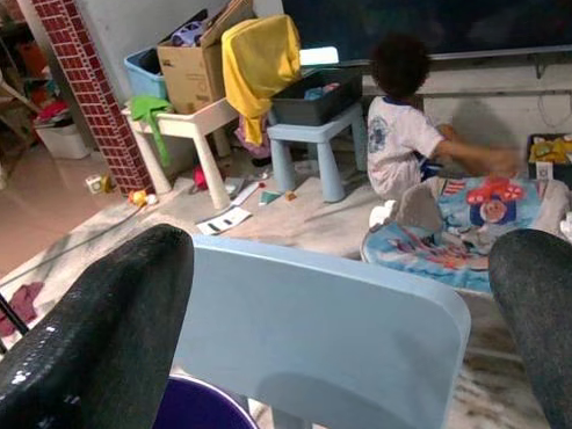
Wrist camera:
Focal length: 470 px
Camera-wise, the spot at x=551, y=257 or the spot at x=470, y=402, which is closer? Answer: The spot at x=551, y=257.
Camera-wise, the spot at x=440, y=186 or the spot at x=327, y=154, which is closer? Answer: The spot at x=440, y=186.
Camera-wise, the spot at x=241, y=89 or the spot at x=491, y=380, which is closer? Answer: The spot at x=491, y=380.
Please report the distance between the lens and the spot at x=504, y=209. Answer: 114.5 centimetres.
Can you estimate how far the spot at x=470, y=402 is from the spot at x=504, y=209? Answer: 48.0 centimetres.
